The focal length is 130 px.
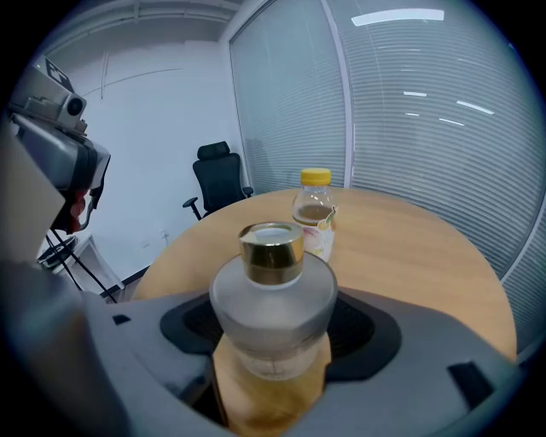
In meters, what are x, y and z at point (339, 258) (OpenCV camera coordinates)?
(0.132, 0.076, 0.240)

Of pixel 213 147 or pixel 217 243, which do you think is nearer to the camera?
pixel 217 243

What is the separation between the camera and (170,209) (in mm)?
1210

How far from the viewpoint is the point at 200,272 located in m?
0.244

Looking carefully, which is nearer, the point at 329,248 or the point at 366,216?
the point at 329,248

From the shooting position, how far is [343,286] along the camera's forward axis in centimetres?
18.5

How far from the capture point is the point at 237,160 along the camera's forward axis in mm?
1297

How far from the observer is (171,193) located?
1.166m

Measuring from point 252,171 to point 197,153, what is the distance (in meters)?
0.648

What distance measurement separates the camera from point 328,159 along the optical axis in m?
0.697

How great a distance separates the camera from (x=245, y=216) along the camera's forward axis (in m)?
0.463

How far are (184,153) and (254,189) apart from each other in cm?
87.8

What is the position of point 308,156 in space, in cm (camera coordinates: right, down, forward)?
(22.6, -43.2, 79.0)

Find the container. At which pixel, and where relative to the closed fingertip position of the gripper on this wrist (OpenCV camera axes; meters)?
(273, 317), offset (0.007, -0.015, -0.063)

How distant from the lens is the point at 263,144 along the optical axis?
41.08 inches

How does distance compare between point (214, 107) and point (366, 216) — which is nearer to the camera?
point (366, 216)

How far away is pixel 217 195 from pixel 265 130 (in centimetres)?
84.6

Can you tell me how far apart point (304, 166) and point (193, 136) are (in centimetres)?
122.7
